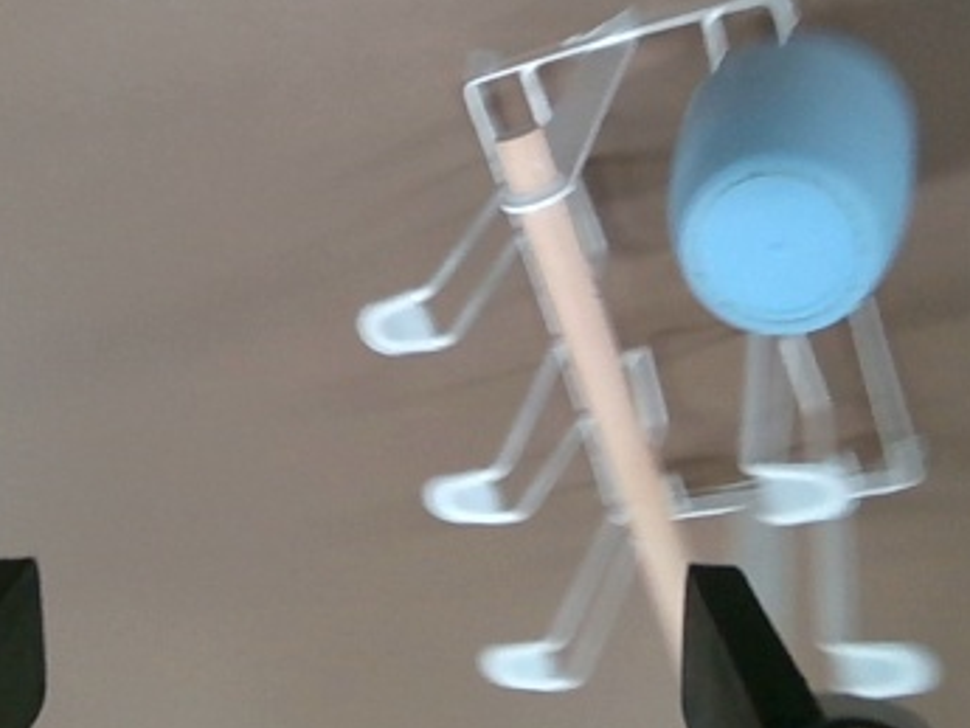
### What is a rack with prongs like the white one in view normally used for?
Holding or drying cups

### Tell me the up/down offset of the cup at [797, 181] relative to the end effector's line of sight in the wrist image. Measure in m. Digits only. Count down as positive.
-0.061

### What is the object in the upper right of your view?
An upside-down blue cup

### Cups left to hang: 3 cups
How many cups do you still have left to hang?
3 cups

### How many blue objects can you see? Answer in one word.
One

